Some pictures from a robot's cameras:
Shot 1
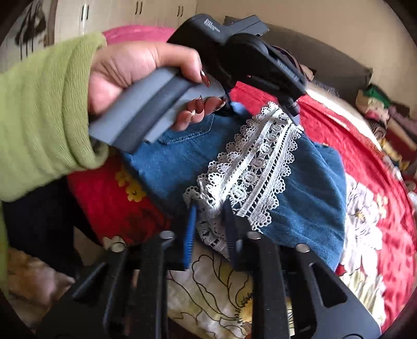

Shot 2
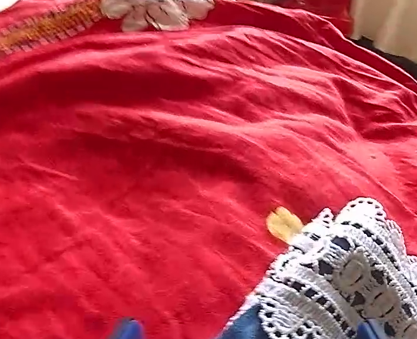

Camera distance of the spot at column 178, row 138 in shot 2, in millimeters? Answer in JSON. {"value_mm": 192}
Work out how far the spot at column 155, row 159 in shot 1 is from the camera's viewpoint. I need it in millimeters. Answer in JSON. {"value_mm": 161}
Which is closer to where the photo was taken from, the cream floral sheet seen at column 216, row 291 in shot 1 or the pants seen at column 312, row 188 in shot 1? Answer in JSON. {"value": "cream floral sheet"}
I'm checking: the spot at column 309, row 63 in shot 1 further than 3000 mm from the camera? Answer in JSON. {"value": false}
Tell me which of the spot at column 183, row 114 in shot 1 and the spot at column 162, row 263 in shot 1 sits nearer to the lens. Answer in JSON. {"value": "spot at column 162, row 263 in shot 1"}
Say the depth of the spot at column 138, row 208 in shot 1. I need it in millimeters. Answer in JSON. {"value_mm": 140}
